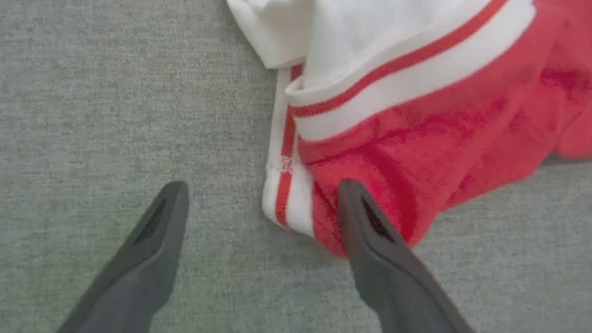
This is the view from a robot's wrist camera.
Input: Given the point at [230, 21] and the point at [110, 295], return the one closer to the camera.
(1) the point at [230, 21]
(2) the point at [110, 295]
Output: 2
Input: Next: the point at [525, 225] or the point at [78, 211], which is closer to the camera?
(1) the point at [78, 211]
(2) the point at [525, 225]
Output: 1
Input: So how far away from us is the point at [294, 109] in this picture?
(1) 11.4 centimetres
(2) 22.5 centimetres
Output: 1
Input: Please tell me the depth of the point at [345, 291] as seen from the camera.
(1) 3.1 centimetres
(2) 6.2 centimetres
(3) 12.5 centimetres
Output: 3
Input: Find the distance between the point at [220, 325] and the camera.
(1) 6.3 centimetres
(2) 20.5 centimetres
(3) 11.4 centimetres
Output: 3
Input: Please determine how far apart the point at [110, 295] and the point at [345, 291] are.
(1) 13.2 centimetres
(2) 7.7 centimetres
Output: 2
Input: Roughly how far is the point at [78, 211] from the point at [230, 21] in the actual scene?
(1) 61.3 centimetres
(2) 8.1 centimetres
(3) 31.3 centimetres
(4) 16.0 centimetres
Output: 2
